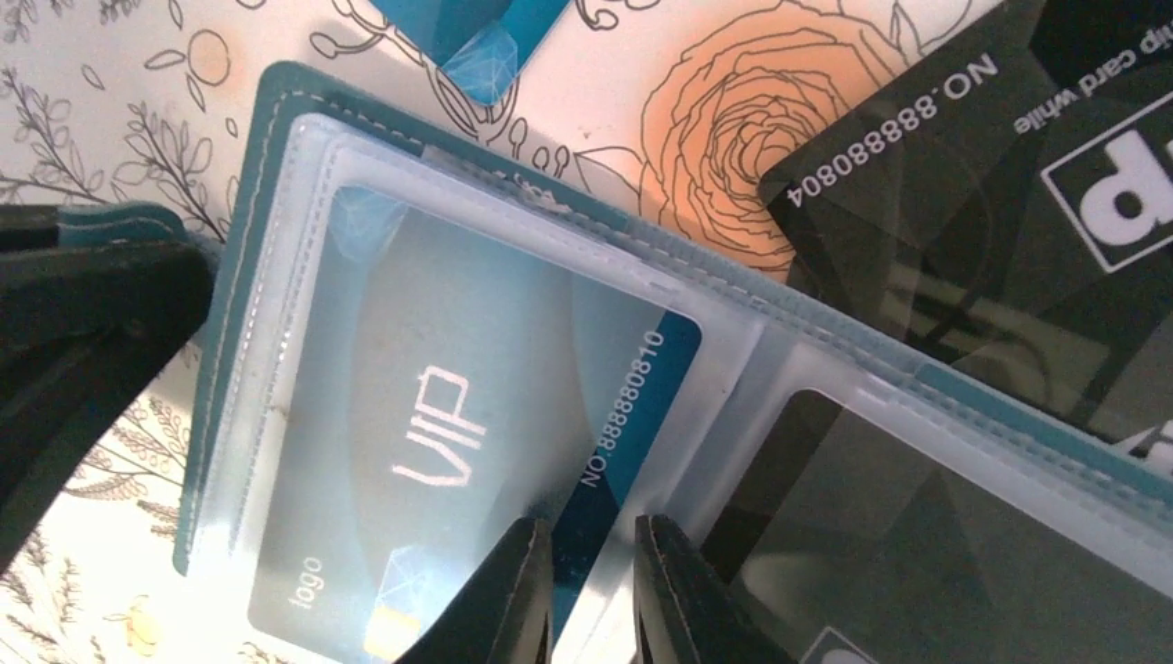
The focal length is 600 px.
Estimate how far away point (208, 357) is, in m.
0.098
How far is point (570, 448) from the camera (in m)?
0.086
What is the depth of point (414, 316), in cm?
8.6
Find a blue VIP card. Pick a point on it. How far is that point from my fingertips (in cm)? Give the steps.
Where the fingertips would meet: pixel (601, 548), depth ≈ 9.5 cm
Blue VIP card: pixel (490, 370), depth ≈ 8.5 cm
Forward = object depth - fingertip depth = 8.5 - 9.5 = -1.0 cm
Right of the fingertips ≈ -1.6 cm
Down from the fingertips ≈ -2.9 cm
Total distance = sqrt(forward^2 + right^2 + down^2) = sqrt((-1.0)^2 + (-1.6)^2 + (-2.9)^2) = 3.5 cm
